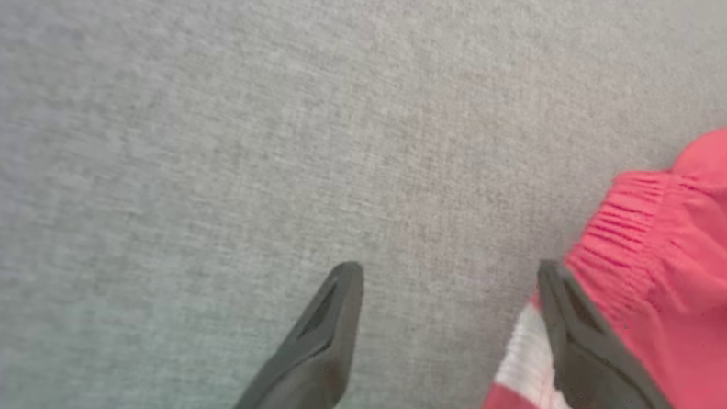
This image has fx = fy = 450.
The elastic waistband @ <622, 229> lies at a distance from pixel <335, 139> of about 8 cm.
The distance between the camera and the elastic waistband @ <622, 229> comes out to 10 cm.
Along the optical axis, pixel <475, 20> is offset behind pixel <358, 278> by 7 cm.
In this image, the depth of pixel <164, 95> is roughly 12 cm.
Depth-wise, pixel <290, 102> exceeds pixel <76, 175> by 2 cm.
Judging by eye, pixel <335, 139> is 13 cm from the camera.
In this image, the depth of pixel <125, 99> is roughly 12 cm.
